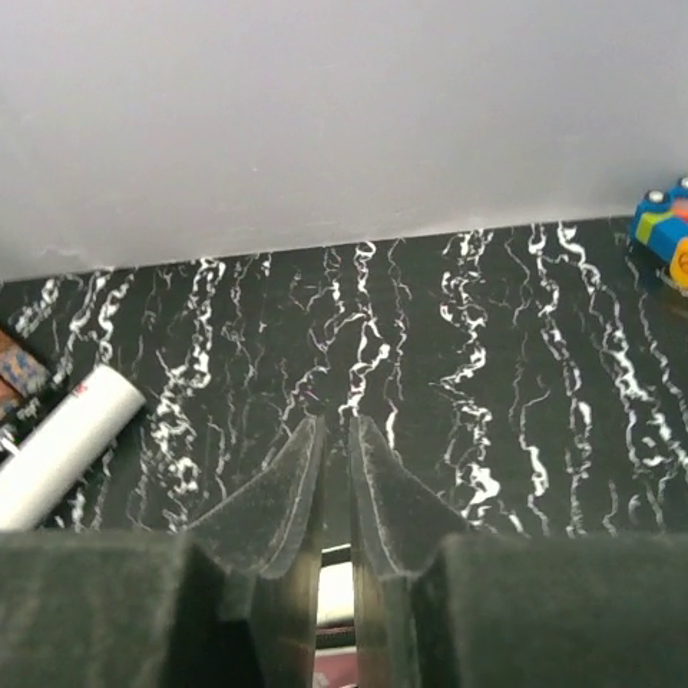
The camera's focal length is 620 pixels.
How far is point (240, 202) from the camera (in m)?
0.793
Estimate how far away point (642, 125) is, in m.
0.695
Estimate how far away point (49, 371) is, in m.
0.735
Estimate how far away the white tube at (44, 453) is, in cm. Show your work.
Physical span ~ 6.5 cm
Opposite edges: (28, 438), (73, 482)
Span in the image = sqrt((73 - 28)**2 + (482 - 438)**2) = 63 px
Distance from the camera = focal length * physical span / span in the image = 620 * 6.5 / 63 = 64.0 cm
